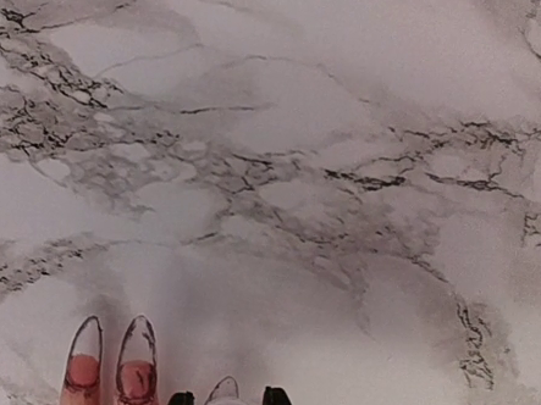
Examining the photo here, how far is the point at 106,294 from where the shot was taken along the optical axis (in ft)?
0.45

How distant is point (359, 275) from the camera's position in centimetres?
14.7

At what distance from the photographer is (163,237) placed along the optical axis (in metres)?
0.14

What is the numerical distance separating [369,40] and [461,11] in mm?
50

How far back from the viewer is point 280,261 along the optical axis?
0.14 m

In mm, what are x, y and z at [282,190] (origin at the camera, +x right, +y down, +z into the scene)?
(4, -4, 147)

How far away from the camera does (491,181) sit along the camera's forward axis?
0.509 ft

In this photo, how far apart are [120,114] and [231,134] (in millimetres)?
41

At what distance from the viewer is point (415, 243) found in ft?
0.49

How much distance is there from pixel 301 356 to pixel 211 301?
0.04m

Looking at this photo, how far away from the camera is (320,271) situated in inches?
5.75

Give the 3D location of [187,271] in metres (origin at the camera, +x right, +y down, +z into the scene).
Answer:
(-0.028, 0.024, 0.142)

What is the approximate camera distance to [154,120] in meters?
0.14

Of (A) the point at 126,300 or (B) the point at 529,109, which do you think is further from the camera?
(B) the point at 529,109

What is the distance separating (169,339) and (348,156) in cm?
9.1

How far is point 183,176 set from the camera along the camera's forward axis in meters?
0.14

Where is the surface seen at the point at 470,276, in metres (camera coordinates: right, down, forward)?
(0.079, 0.029, 0.152)

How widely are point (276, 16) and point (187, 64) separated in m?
0.04

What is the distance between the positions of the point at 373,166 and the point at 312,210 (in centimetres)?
2.8
